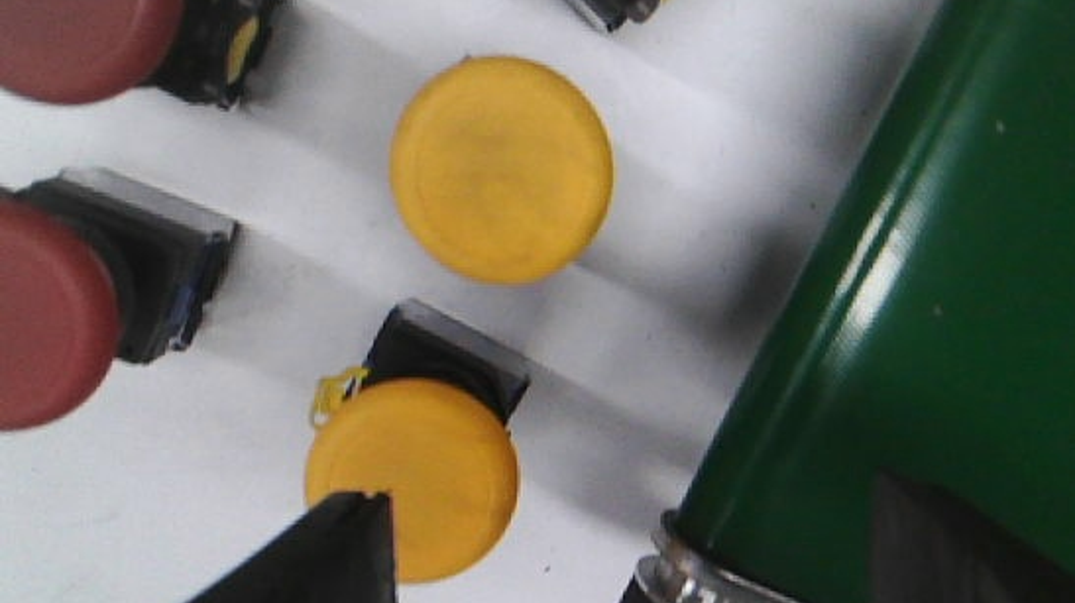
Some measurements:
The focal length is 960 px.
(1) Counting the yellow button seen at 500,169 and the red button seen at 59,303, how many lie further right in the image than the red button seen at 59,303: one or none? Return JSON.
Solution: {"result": "one"}
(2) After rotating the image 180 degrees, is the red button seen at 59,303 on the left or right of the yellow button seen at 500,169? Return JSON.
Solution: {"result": "right"}
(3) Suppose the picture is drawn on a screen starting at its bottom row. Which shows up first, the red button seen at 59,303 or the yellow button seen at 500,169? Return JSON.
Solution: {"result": "the red button"}
